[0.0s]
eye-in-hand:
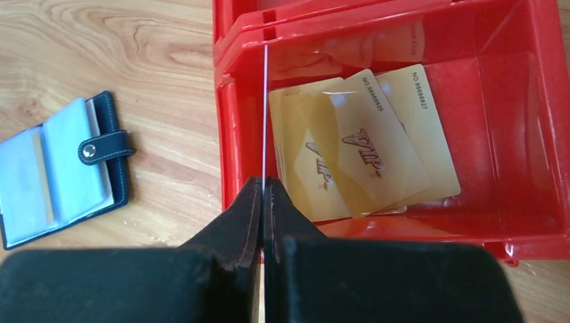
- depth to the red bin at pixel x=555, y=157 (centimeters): 14.7
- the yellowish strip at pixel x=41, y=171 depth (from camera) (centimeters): 29.9
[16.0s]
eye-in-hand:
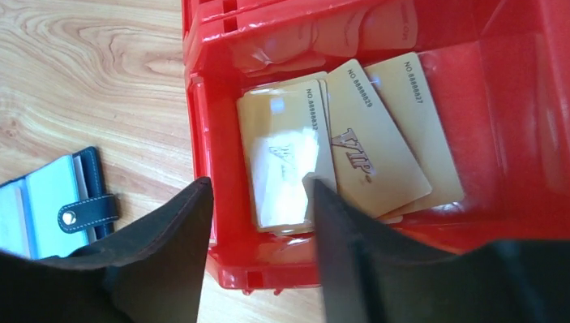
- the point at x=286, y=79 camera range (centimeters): 21.3
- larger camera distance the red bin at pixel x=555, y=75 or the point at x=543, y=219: point at x=543, y=219
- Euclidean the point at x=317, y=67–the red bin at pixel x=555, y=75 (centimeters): 11.5
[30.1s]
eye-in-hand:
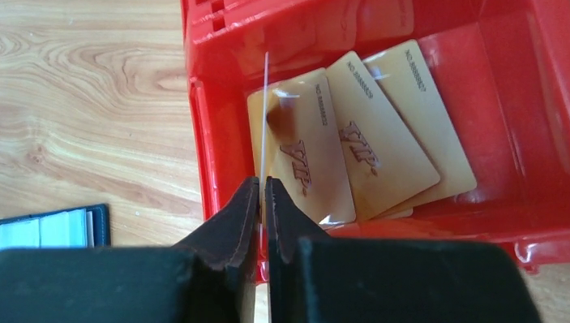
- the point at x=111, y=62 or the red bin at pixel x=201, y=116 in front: red bin at pixel x=201, y=116
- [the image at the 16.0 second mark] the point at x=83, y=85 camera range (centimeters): 28.1
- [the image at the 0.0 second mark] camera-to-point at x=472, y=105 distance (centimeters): 22.1
